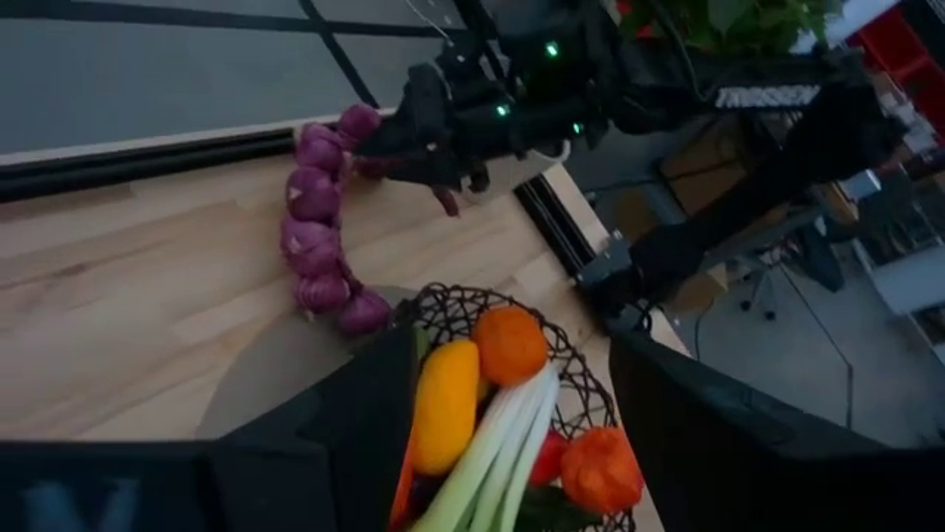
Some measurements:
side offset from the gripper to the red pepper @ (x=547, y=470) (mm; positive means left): -56
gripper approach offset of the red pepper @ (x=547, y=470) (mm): 260
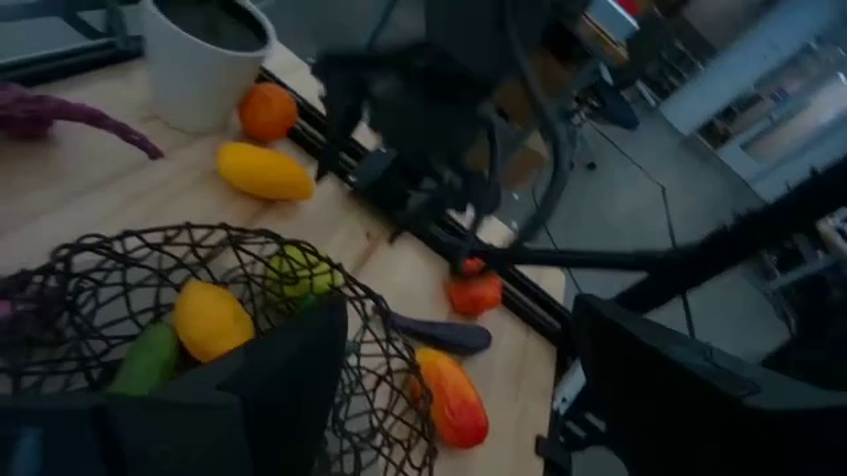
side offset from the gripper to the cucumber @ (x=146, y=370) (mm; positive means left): 224
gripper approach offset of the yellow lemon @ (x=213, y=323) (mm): 205
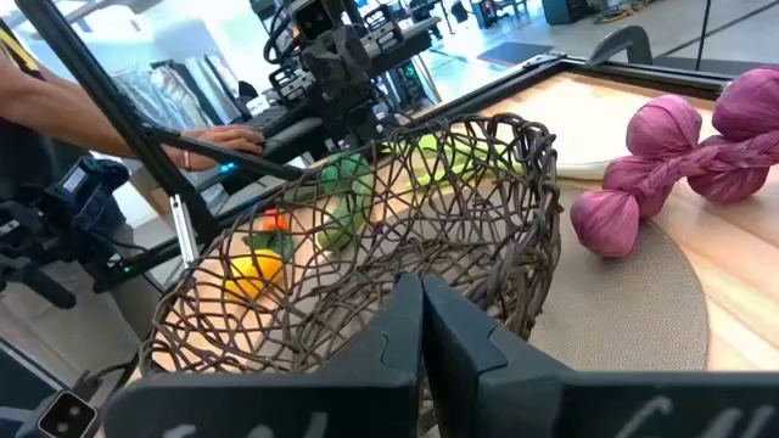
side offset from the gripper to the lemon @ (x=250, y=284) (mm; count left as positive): 176
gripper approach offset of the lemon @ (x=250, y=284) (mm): 323
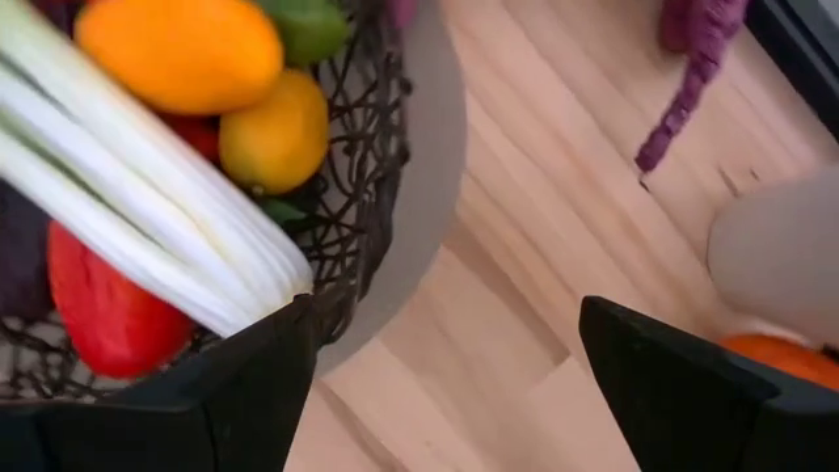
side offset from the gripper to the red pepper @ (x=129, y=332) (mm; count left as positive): 143
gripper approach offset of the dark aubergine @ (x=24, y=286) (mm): 98
